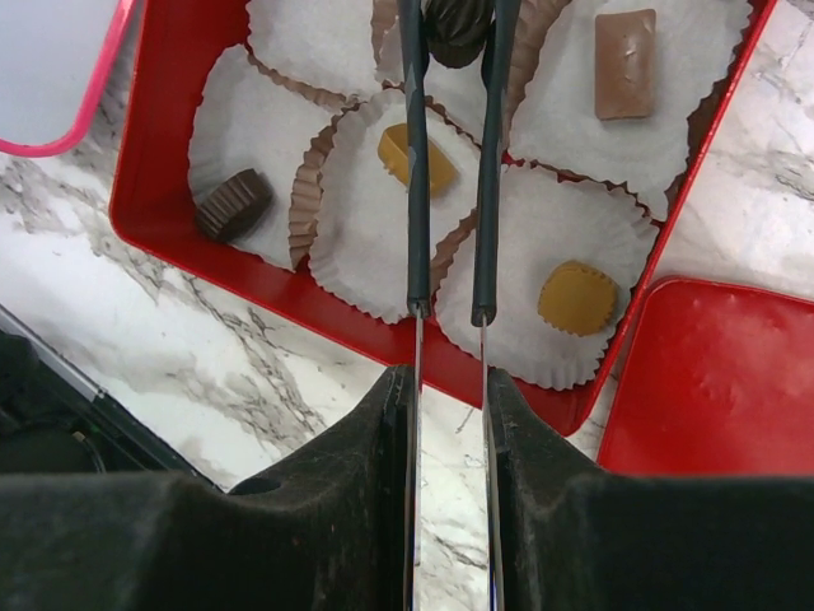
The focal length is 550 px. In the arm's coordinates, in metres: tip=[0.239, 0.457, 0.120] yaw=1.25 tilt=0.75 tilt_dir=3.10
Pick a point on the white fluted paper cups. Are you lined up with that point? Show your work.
White fluted paper cups: at (510, 217)
Spot straight below the gripper: (515, 319)
Error right in the image: about -0.001 m
Error up in the image: about 0.044 m
Image right, in the arm's axes = (cos(yaw), sin(yaw)) = (cos(1.25), sin(1.25)) = (0.315, 0.949)
Image up, in the arm's axes = (-sin(yaw), cos(yaw)) = (-0.949, 0.315)
Move = error right * image right + error up * image up = -0.001 * (0.315, 0.949) + 0.044 * (-0.949, 0.315) = (-0.042, 0.013) m
Goal = tip + move = (0.239, 0.457) + (-0.042, 0.013) = (0.197, 0.470) m
Distance to move = sqrt((-0.042)^2 + 0.013^2) = 0.044 m
Lined up (within 0.02 m)? 0.044 >= 0.02, so no
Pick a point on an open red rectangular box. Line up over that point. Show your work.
Open red rectangular box: at (153, 210)
Spot straight below the gripper: (515, 319)
Error right in the image: about -0.146 m
Error up in the image: about 0.049 m
Image right, in the arm's axes = (cos(yaw), sin(yaw)) = (cos(1.25), sin(1.25)) = (0.315, 0.949)
Image up, in the arm's axes = (-sin(yaw), cos(yaw)) = (-0.949, 0.315)
Move = error right * image right + error up * image up = -0.146 * (0.315, 0.949) + 0.049 * (-0.949, 0.315) = (-0.092, -0.123) m
Goal = tip + move = (0.239, 0.457) + (-0.092, -0.123) = (0.147, 0.334) m
Distance to move = sqrt((-0.092)^2 + (-0.123)^2) = 0.154 m
Lined up to begin with (within 0.02 m)? 0.154 >= 0.02, so no
